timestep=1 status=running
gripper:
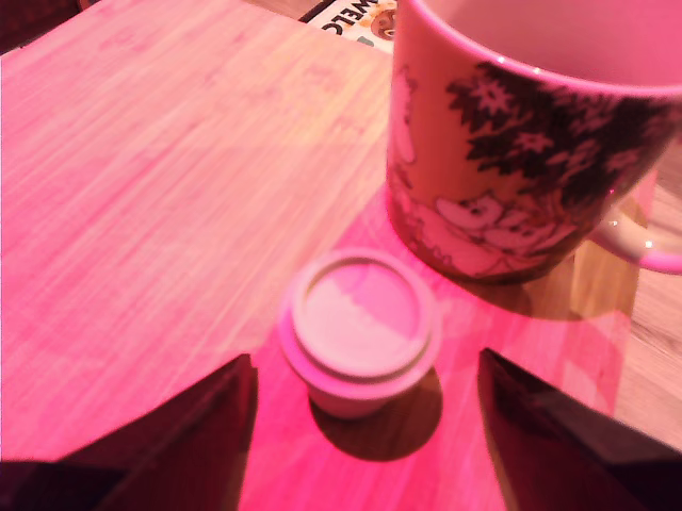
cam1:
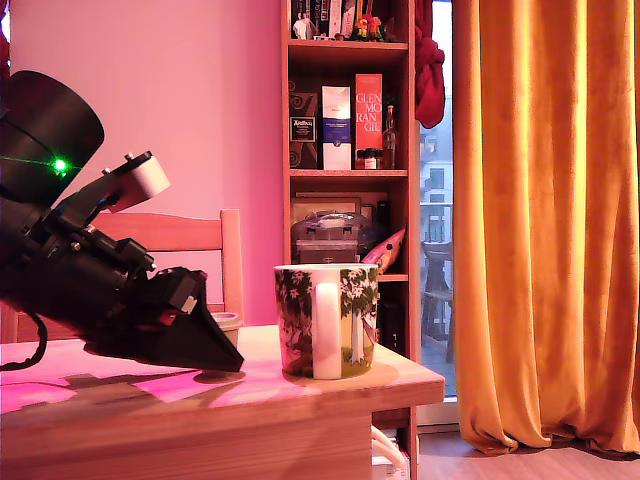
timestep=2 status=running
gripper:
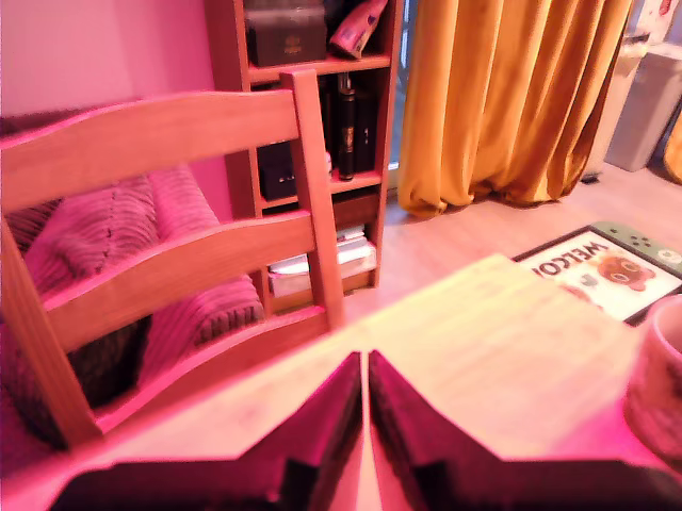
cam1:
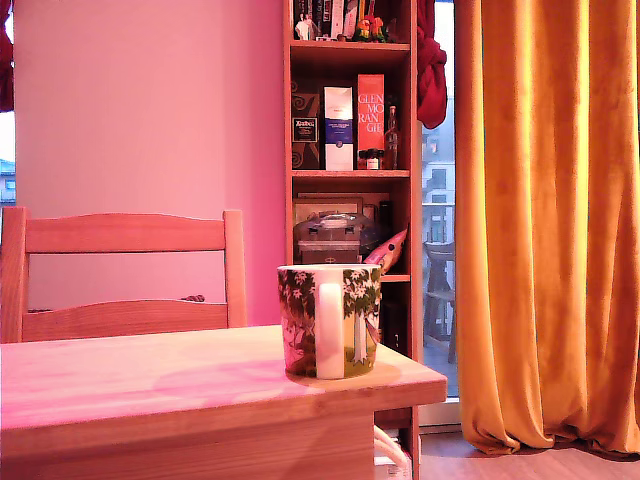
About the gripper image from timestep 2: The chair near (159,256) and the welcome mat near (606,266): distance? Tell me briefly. 164.0 centimeters
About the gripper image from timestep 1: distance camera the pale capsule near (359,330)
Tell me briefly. Its depth is about 10.3 centimeters.
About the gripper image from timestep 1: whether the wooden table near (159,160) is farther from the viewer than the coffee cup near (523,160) yes
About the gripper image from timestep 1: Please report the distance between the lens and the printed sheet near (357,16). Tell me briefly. Depth: 152.5 centimeters.
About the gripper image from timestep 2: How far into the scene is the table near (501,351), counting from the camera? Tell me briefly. The table near (501,351) sits about 38.2 centimeters away.
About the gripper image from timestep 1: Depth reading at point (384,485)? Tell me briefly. Depth: 12.4 centimeters.
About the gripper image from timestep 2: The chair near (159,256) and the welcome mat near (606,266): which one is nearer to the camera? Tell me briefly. The chair is the nearer one.
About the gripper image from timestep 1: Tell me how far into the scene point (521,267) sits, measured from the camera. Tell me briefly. I'd estimate 14.8 centimeters.
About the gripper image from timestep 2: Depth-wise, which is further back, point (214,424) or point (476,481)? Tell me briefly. Point (214,424) sits farther back.
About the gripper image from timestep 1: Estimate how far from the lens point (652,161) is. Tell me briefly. Close to 11.3 centimeters.
